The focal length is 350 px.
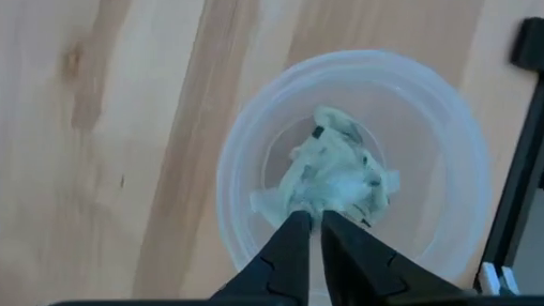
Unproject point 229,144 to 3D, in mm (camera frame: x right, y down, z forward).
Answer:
(-21, -4, 178)

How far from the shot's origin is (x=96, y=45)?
0.553 ft

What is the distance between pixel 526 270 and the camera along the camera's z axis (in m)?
0.235

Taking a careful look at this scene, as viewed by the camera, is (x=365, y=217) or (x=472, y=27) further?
(x=472, y=27)

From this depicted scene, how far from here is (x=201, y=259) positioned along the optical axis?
18.2 centimetres

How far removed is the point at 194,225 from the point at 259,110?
68mm

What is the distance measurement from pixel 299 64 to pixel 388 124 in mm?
58

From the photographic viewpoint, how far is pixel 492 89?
0.620 ft

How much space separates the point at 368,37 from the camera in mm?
180

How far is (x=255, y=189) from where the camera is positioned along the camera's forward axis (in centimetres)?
18.1

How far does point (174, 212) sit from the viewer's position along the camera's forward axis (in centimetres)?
17.8

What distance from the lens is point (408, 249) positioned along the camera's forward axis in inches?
7.59

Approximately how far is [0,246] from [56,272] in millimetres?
29

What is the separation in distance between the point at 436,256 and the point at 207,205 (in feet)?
0.434

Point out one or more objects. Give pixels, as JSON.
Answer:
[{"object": "clear round bowl", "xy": [245, 135]}]

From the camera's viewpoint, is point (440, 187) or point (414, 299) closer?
point (414, 299)

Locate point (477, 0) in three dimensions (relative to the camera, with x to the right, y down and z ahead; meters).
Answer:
(0.110, -0.082, 0.184)

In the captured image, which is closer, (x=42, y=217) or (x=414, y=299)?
(x=414, y=299)
